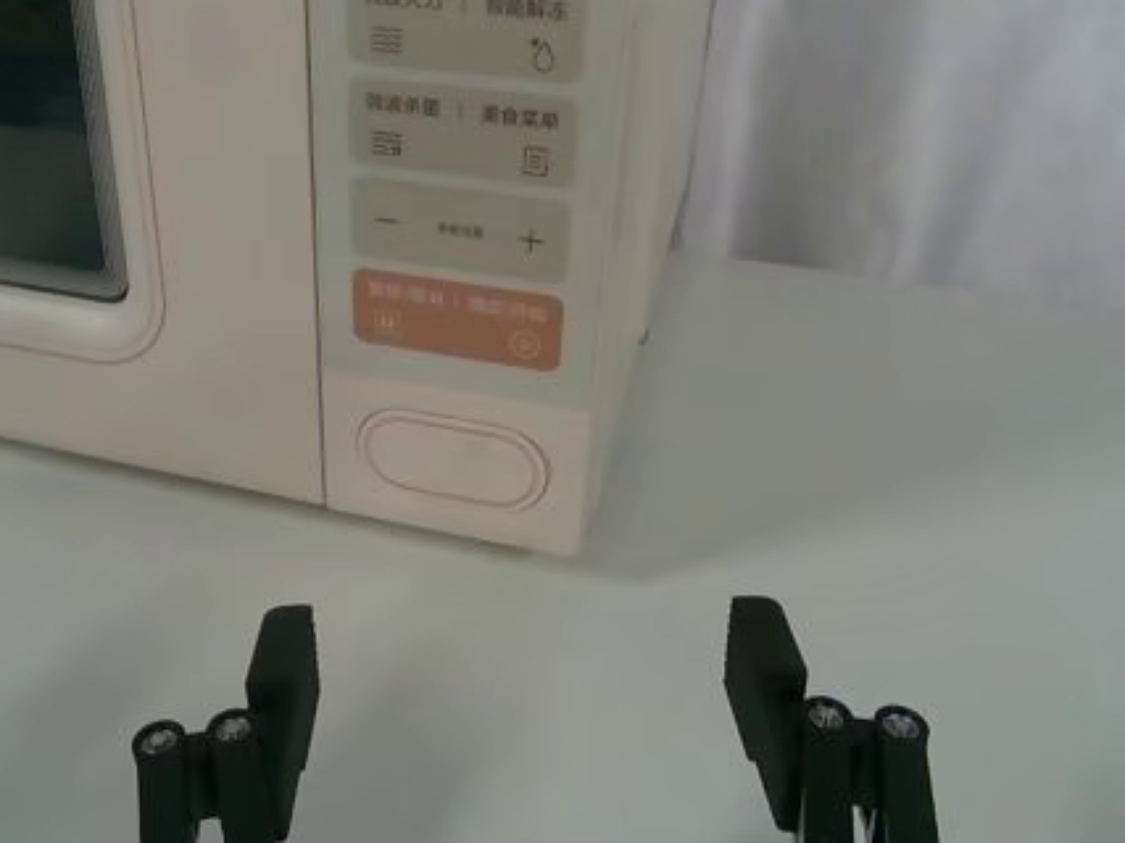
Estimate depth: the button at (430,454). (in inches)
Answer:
12.0 in
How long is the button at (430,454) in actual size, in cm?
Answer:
5.6 cm
